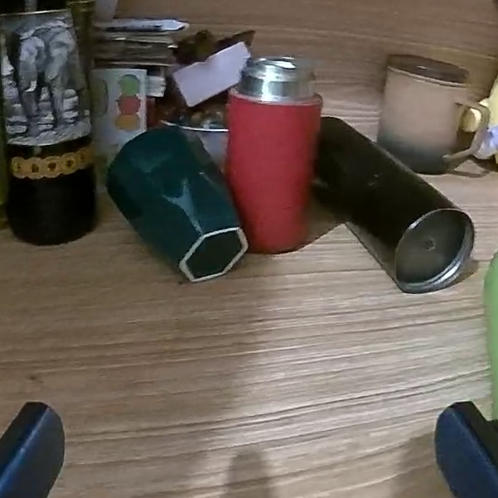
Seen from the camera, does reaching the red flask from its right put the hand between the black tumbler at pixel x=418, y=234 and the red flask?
yes
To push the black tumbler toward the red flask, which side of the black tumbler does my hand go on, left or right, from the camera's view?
right
